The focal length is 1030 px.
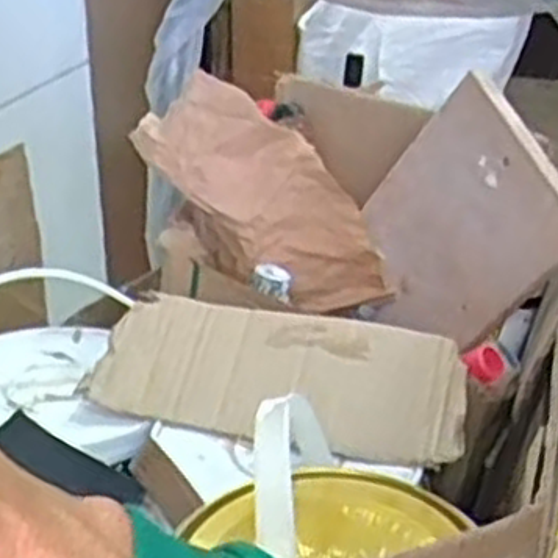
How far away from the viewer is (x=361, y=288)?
0.795 m

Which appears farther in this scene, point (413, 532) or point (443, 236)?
point (443, 236)

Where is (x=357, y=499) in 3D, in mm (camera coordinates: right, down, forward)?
(40, 113, 527)

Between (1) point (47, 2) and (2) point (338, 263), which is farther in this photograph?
(1) point (47, 2)

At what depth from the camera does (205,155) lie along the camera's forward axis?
727 millimetres

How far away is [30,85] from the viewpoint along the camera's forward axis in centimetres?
109.1

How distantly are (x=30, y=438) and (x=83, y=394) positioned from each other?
0.050 metres

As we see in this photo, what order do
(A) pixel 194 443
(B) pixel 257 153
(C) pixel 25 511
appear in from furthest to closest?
(B) pixel 257 153
(A) pixel 194 443
(C) pixel 25 511

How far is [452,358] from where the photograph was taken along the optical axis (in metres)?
0.681

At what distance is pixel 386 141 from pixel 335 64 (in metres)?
0.736

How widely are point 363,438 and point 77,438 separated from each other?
18.6cm

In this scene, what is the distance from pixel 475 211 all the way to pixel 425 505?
0.952 feet

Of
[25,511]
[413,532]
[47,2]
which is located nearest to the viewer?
[25,511]

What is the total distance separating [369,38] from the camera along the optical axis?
151.1cm

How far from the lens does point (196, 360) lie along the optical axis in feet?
2.246

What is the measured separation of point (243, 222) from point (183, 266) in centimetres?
5.3

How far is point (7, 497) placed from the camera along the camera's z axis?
0.886ft

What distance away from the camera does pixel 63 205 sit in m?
1.203

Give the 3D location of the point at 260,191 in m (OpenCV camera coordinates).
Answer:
(-0.013, -0.062, 0.736)

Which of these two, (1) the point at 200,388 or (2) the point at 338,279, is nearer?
(1) the point at 200,388

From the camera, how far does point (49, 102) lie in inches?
44.85

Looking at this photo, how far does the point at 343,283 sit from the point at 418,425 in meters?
0.168

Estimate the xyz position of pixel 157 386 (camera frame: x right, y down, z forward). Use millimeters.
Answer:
(-79, 70, 677)
